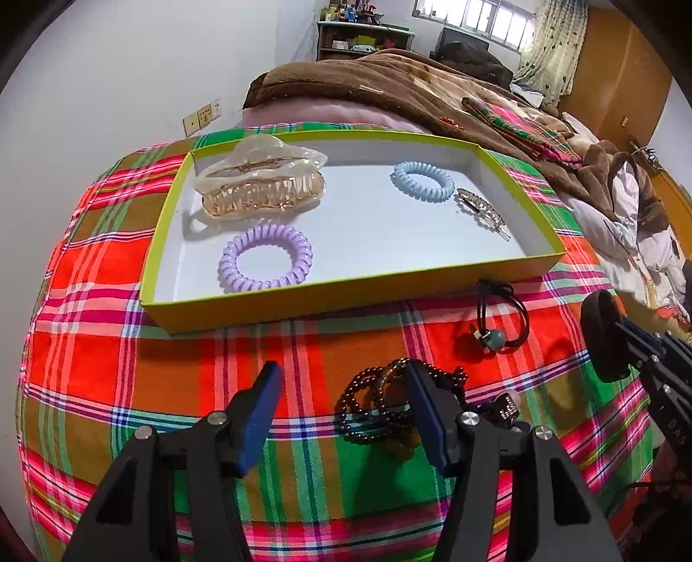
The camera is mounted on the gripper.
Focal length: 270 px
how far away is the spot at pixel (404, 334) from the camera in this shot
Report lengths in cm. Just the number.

13.9

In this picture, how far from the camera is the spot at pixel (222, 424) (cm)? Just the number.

7.2

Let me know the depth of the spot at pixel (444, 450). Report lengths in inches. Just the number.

2.6

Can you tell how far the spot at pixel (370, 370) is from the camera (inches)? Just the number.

5.0

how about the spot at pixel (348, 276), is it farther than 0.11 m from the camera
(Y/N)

Y

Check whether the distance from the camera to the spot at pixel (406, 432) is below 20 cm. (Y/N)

Y

